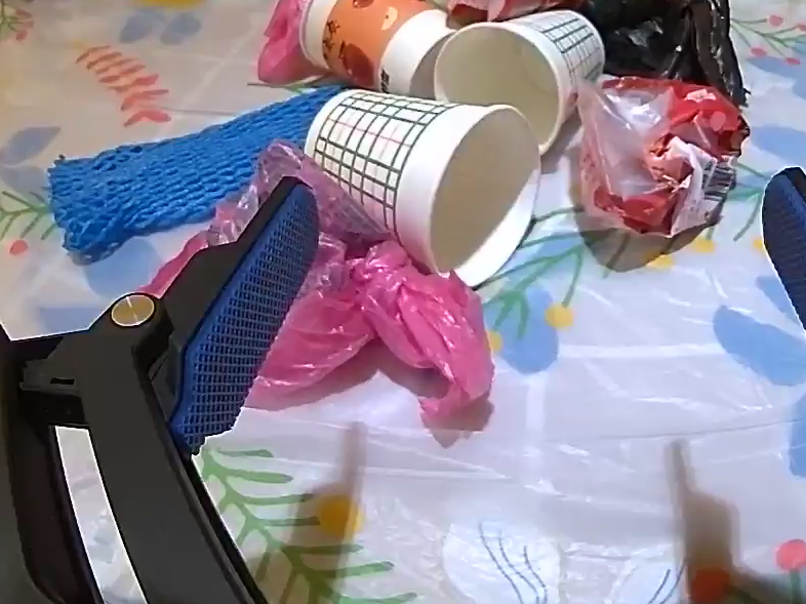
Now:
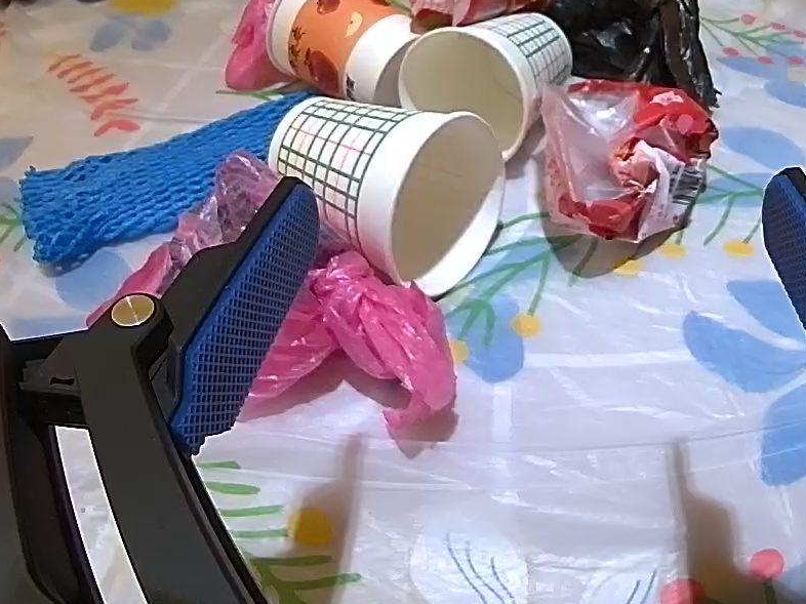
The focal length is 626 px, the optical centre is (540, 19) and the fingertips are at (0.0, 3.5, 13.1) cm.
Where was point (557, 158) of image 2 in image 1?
[593, 152]
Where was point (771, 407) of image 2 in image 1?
[800, 400]
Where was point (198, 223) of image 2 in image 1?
[236, 211]
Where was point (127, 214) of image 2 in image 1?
[159, 204]
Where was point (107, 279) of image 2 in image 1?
[137, 268]
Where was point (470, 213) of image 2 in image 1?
[505, 206]
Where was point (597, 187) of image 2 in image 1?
[631, 181]
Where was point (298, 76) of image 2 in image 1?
[332, 69]
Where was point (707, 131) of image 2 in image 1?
[738, 129]
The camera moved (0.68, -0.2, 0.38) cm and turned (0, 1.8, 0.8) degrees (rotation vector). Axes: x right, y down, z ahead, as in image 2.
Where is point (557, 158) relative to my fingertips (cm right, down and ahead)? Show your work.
Same point in image 1: (593, 152)
Lens distortion: small
Corrected for the turn = (593, 152) rotated by (0, -1.8, -0.8) degrees = (575, 151)
Parallax in x = 575 - 557 = 18 px
Pixels from centre = 575 - 540 = 35 px
Depth = (focal length · move right - pixels from centre · move ahead) / parallax = (626 · 0.68 - 35 · 0.38) / 18 = (425.68 - 13.3) / 18 = 412.38 / 18 = 22.9 cm
Right of the camera = (x - centre x) · depth / focal length = (557 - 540) · 22.9 / 626 = 0.6 cm
Down from the camera = (y - centre y) · depth / focal length = (158 - 19) · 22.9 / 626 = 5.1 cm
From the fingertips = (right, down, depth) - fingertips = (0.6, 5.1, 22.9) - (0.0, 3.5, 13.1) = (0.6, 1.6, 9.8) cm
Would closing now pinch that exact spot? no
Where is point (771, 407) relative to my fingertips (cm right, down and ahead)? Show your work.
Same point in image 1: (800, 400)
Lens distortion: large, but it has little effect on this depth
Corrected for the turn = (800, 400) rotated by (0, -1.8, -0.8) degrees = (782, 392)
Parallax in y = 392 - 407 = -15 px
Pixels from centre = 392 - 19 = 373 px
Depth = (focal length · move down - pixels from centre · move ahead) / parallax = (626 · (-0.2) - 373 · 0.38) / (-15) = (-125.2 - 141.74) / (-15) = -266.94 / (-15) = 17.8 cm
Right of the camera ≈ 8.1 cm
Down from the camera ≈ 13.7 cm
From the fingertips = (right, down, depth) - fingertips = (8.1, 13.7, 17.8) - (0.0, 3.5, 13.1) = (8.1, 10.2, 4.7) cm
Would closing now pinch that exact spot? no
